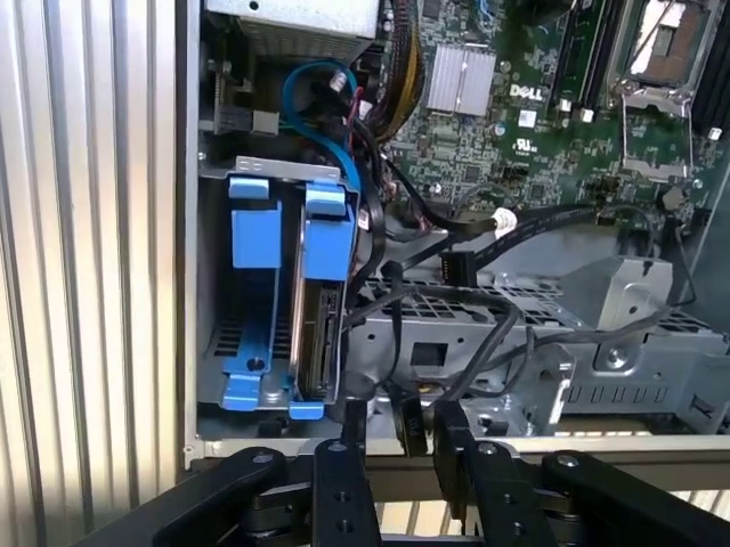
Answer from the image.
depth reading for point x=548, y=398	0.259 m.
depth of point x=629, y=503	0.091 m.
depth at point x=129, y=68	0.303 m.
estimated depth of point x=581, y=204	0.368 m.
est. distance point x=159, y=112 to point x=548, y=398	0.317 m.
point x=688, y=391 depth estimate	0.342 m.
camera-to-point x=558, y=212 distance	0.364 m.
measured distance point x=688, y=391 to point x=129, y=68	0.470 m.
